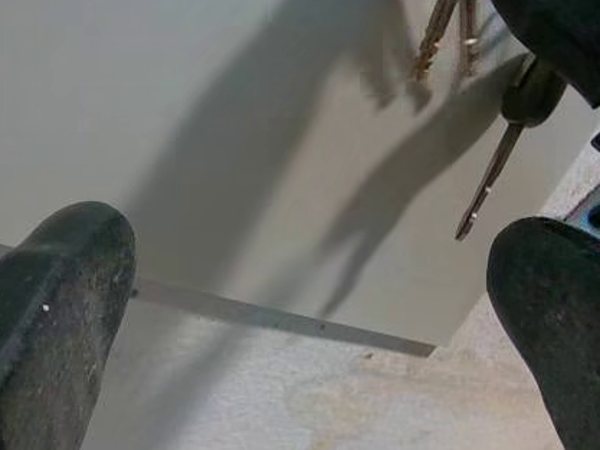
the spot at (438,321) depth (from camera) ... 273 millimetres
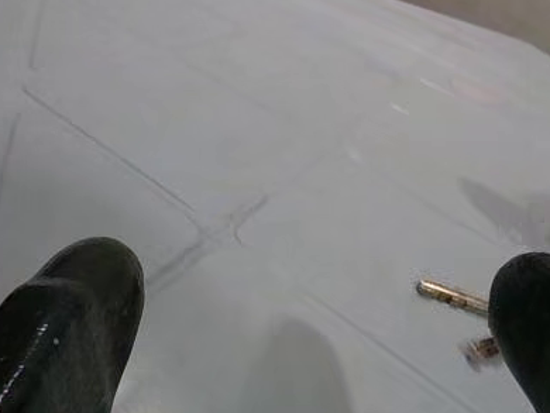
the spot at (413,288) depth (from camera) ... 202 millimetres
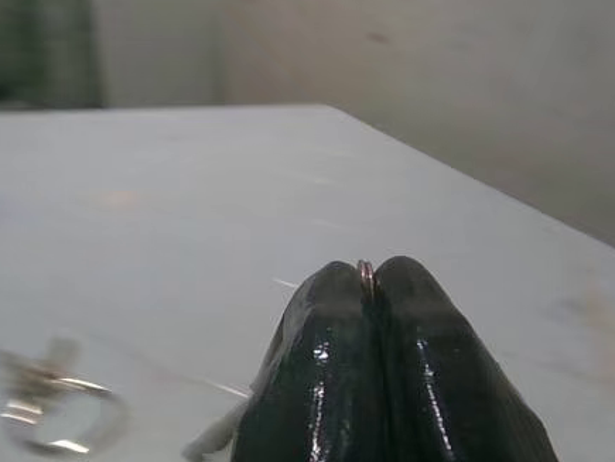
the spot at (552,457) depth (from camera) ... 61 millimetres
